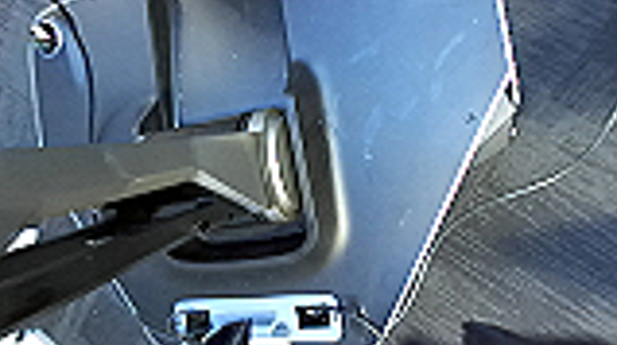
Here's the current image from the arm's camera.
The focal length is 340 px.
Which is the more distant of the spot at (110,9) and the spot at (122,327)?
spot at (122,327)
Between the spot at (413,156) and the spot at (564,265), which is at greater depth?
spot at (564,265)
Less than 30 inches from the camera: is that where the spot at (153,296) is? (yes/no)
yes
Determine whether the spot at (506,180) is located at a distance greater than 11 inches from the camera. (yes/no)
yes
I'd like the distance from the camera to the spot at (417,67). Report lengths in inches.
14.8
